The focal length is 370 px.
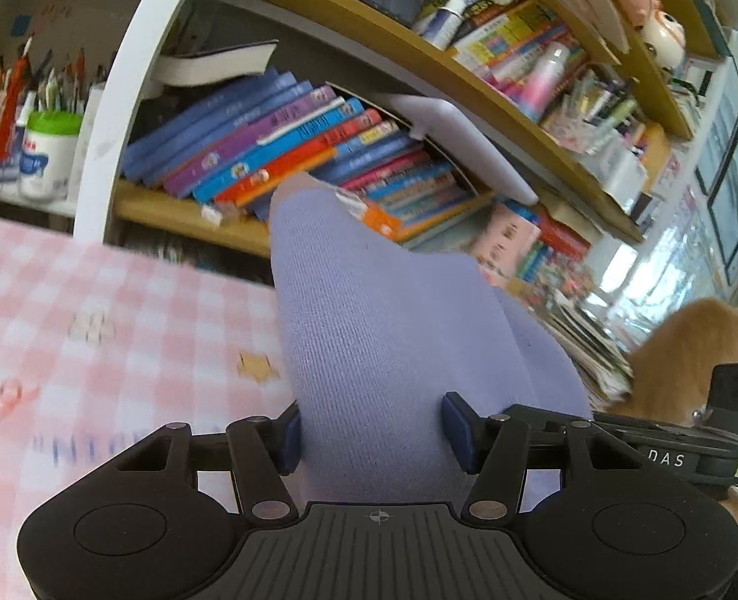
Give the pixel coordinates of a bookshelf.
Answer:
[192, 215]

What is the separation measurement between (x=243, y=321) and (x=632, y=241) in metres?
0.810

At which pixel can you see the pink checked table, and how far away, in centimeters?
(107, 317), 23.6 centimeters

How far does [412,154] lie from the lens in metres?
0.475

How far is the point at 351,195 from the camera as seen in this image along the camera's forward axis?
447 mm

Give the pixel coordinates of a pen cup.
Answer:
(50, 153)

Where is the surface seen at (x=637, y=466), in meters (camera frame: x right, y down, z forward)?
(0.061, 0.038, 0.062)

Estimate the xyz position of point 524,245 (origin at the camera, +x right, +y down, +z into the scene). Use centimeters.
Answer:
(23.3, -8.3, 52.1)

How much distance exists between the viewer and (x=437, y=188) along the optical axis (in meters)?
0.516

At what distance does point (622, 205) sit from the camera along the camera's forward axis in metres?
0.555

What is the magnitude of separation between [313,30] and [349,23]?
6.6 cm

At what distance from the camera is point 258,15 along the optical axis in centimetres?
35.9

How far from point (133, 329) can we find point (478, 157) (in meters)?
0.418

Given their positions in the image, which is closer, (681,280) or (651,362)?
(651,362)

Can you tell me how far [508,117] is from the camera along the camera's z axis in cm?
43.4

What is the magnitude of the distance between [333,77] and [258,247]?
0.253m

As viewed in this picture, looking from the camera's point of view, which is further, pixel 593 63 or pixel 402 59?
pixel 593 63

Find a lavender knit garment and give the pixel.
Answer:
[380, 327]

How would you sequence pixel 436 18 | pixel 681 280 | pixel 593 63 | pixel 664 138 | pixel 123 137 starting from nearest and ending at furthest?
pixel 123 137 < pixel 436 18 < pixel 593 63 < pixel 664 138 < pixel 681 280

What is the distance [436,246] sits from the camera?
1.841 feet

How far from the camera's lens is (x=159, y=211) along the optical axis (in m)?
0.346
